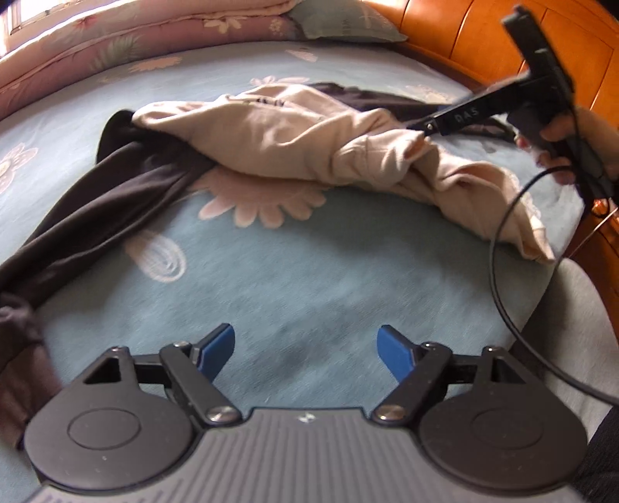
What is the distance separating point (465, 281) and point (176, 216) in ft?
0.880

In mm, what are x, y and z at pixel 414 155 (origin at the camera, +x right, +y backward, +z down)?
(91, -221, -89)

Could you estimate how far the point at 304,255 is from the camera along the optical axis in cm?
22.9

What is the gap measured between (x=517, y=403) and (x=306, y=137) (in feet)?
0.786

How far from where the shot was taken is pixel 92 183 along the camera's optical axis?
0.734ft

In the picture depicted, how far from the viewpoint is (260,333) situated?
0.608 feet

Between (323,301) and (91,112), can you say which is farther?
(91,112)

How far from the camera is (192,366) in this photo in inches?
3.30

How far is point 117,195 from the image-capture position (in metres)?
0.212

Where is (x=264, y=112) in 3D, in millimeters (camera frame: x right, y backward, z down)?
(-41, -251, -144)

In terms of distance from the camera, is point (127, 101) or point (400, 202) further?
point (127, 101)

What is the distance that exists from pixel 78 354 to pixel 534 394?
0.812ft

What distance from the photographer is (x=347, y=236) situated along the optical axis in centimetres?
24.7

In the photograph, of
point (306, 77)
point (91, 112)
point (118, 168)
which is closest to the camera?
point (118, 168)

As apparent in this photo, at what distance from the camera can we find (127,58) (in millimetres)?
566

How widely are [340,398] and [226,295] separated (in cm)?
10.5

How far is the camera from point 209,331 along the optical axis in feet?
0.592

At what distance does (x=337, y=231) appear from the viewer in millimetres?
248

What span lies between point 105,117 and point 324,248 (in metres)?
0.433

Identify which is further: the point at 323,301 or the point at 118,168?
the point at 118,168

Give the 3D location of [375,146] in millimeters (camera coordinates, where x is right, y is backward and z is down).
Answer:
(59, -230, -98)

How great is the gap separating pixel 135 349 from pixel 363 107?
43.8 centimetres

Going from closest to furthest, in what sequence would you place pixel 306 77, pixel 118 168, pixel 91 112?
pixel 118 168 → pixel 91 112 → pixel 306 77
